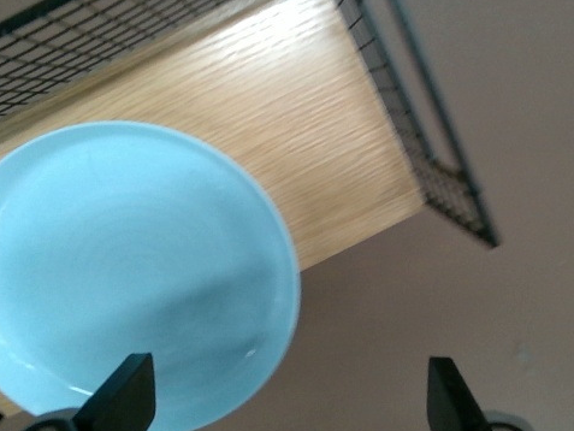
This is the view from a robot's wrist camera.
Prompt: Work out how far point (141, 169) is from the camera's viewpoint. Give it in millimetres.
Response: around 236 millimeters

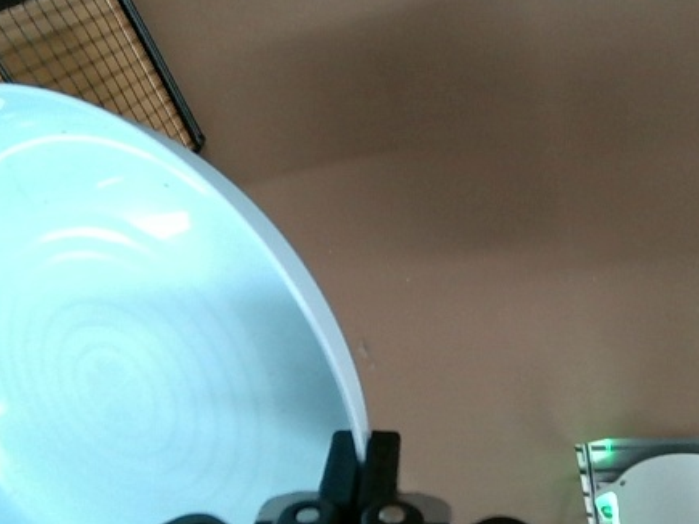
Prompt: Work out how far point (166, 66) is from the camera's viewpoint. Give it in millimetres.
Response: around 526 millimeters

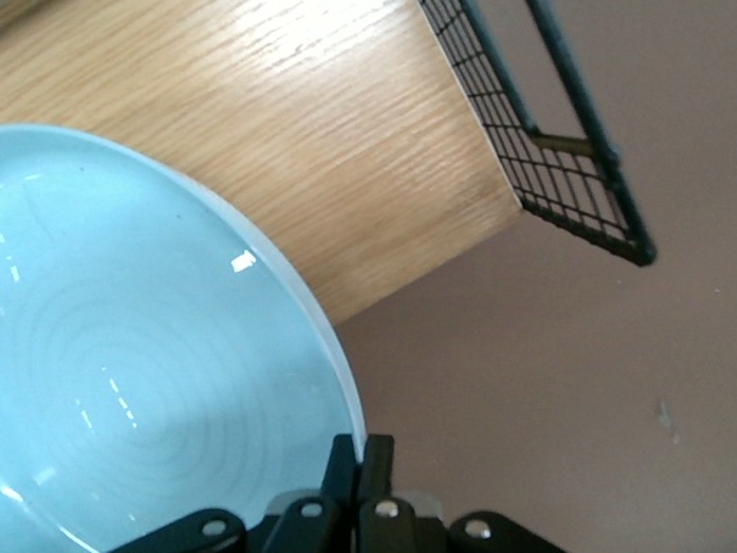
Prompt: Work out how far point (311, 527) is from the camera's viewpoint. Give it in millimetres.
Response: around 114 millimeters

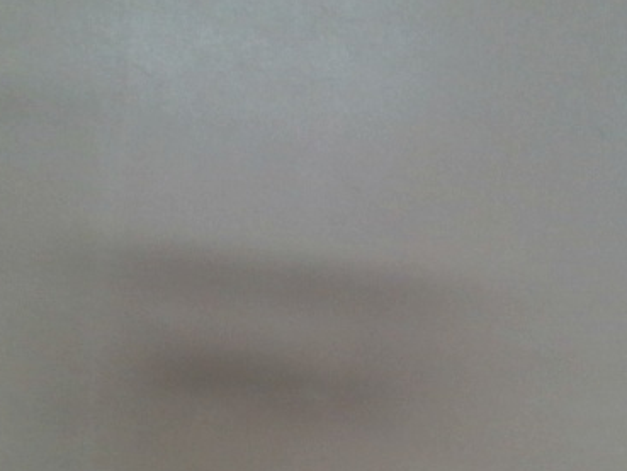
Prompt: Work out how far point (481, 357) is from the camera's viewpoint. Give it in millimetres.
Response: around 557 millimeters

